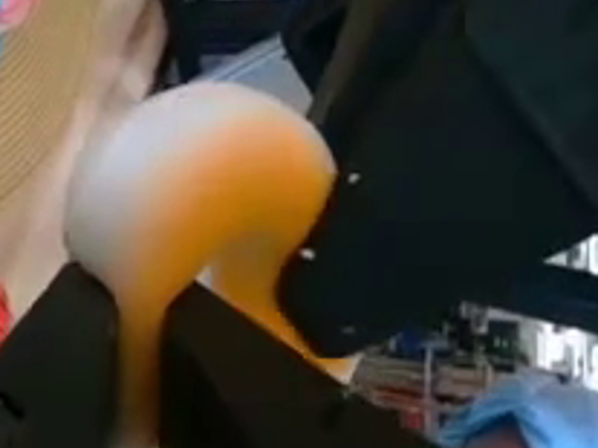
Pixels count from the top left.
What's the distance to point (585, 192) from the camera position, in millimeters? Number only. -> 120
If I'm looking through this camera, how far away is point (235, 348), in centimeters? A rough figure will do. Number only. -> 9
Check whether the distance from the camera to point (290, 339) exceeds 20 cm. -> no
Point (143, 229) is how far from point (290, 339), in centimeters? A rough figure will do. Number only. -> 3
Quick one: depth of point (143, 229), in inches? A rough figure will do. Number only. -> 4
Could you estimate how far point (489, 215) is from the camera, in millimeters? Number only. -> 118
